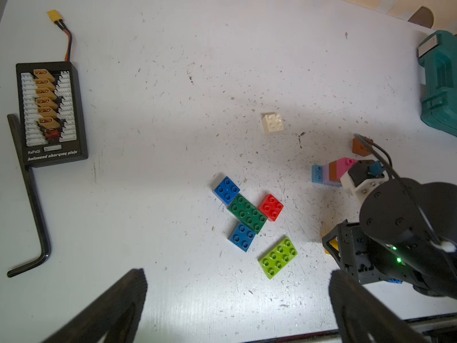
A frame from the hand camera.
### Estimate the camera's range to the hex key at <14, 125>. (in centimeters) Answer in a sentence.
Looking through the camera, the hex key at <14, 125> is about 26.9 cm away.

### How far vertically does the hex key at <14, 125> sit from the gripper's forward line, in the gripper's own frame? (in centimeters) Answer in a sentence.
The TCP, moving up or down in the tool frame to center on the hex key at <14, 125>, needs to go 2.1 cm up.

### Compared with the jaws, is the hex key at <14, 125> on the left or the right? Answer in a sentence.
Horizontally, the hex key at <14, 125> is offset from the gripper to the left.

